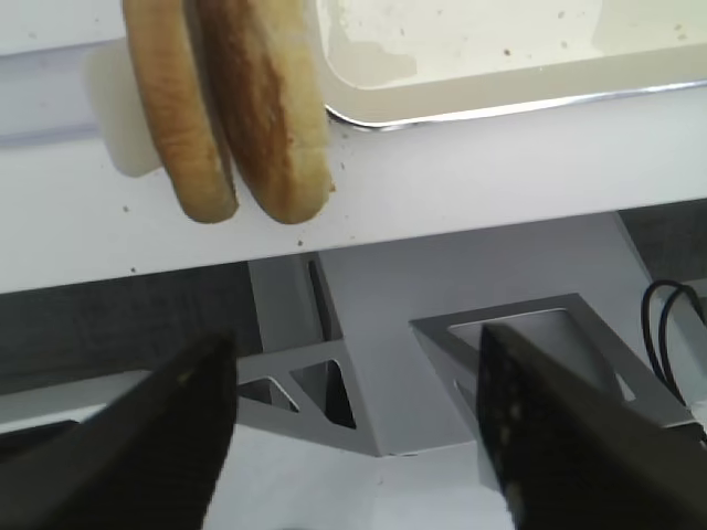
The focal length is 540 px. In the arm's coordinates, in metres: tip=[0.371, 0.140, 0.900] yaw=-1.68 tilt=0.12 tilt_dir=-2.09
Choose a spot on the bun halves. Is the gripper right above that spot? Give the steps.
Bun halves: at (227, 105)
Spot straight below the gripper: (320, 183)
Gap right in the picture ≈ -0.033 m
Gap up in the picture ≈ 0.042 m
Picture right, in the arm's axes = (cos(yaw), sin(yaw)) = (cos(-1.68), sin(-1.68)) = (-0.109, -0.994)
Picture up, in the arm's axes = (-sin(yaw), cos(yaw)) = (0.994, -0.109)
Move = gap right * picture right + gap up * picture up = -0.033 * (-0.109, -0.994) + 0.042 * (0.994, -0.109) = (0.045, 0.028) m
Goal = tip + move = (0.371, 0.140) + (0.045, 0.028) = (0.416, 0.168) m
Distance to move = sqrt(0.045^2 + 0.028^2) = 0.053 m
Lined up (within 0.02 m)? 0.053 >= 0.02, so no
